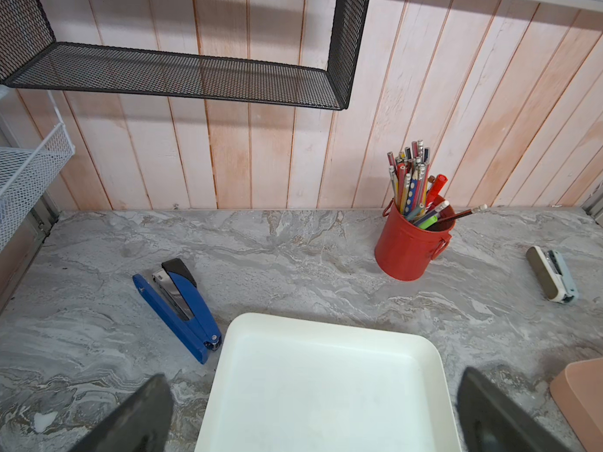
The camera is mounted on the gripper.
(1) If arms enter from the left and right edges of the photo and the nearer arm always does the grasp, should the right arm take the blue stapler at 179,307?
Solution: no
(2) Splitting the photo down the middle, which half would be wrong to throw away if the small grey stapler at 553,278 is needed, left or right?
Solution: right
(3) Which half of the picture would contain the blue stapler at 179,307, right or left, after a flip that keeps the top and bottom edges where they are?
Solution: right
